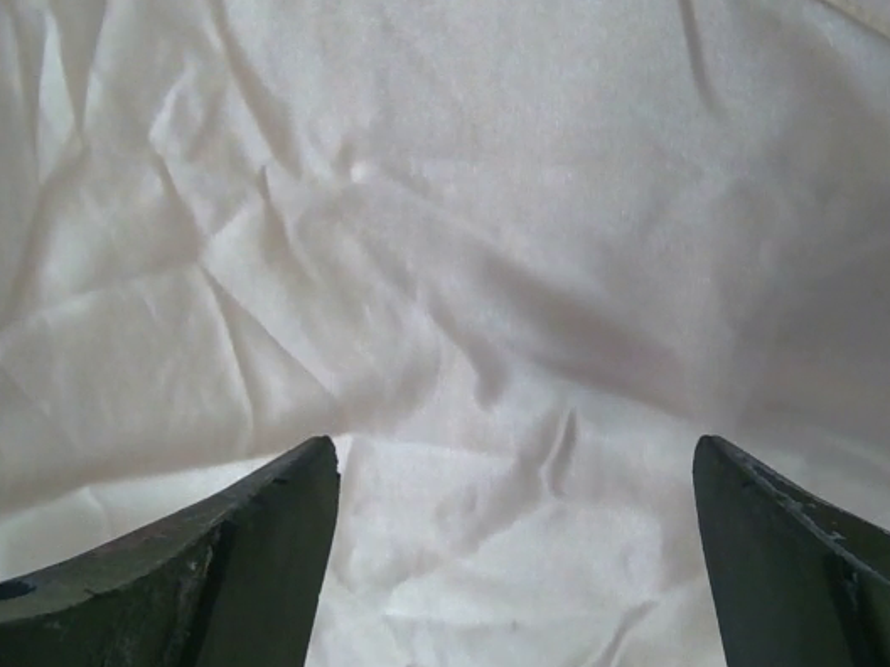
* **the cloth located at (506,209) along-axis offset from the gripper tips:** 6 centimetres
